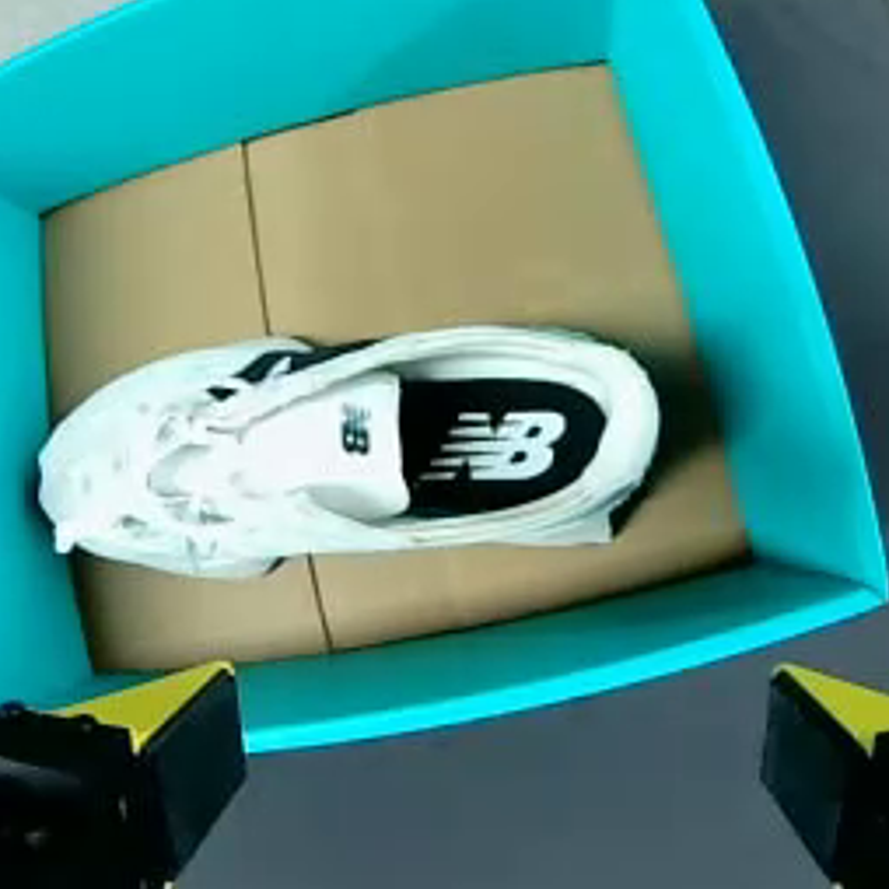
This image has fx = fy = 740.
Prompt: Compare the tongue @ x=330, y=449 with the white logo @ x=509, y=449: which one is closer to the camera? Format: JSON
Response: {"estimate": "tongue"}

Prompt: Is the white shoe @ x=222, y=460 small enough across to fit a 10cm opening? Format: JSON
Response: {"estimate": true}

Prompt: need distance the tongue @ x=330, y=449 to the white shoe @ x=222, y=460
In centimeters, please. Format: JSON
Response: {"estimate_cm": 4.8}

